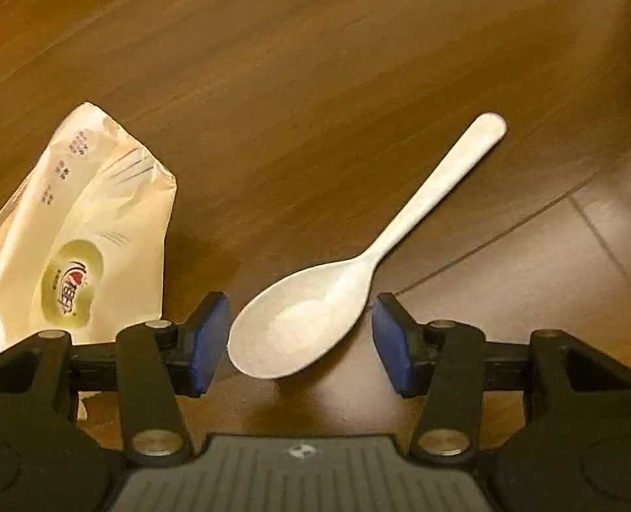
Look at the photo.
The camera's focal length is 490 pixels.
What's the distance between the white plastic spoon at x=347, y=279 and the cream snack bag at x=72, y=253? approximately 10.8 cm
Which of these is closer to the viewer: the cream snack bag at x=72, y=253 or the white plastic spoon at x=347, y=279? the cream snack bag
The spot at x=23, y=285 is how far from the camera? approximately 14.7 cm
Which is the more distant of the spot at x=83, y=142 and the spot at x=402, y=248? the spot at x=402, y=248
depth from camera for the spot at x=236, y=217 approximately 22.4 cm
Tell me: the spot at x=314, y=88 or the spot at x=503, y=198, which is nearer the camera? the spot at x=503, y=198
